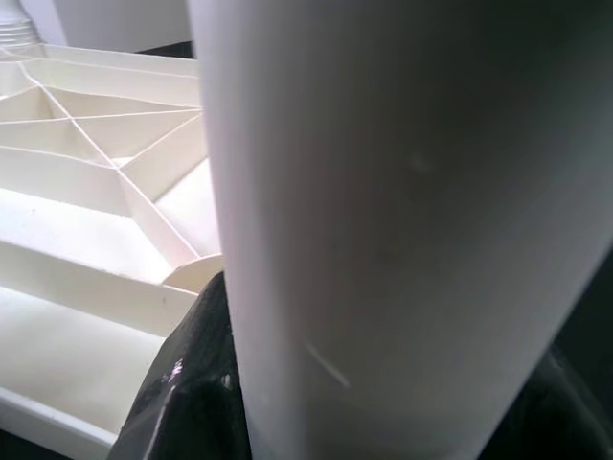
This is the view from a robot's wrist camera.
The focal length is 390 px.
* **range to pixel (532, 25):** 3.8 centimetres
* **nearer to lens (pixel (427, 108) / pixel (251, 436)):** pixel (427, 108)
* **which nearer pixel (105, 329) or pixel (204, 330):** pixel (204, 330)
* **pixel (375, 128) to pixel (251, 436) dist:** 5.2 centimetres
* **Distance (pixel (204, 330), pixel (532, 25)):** 5.8 centimetres
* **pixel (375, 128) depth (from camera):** 4.4 centimetres
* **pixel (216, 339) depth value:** 6.1 centimetres
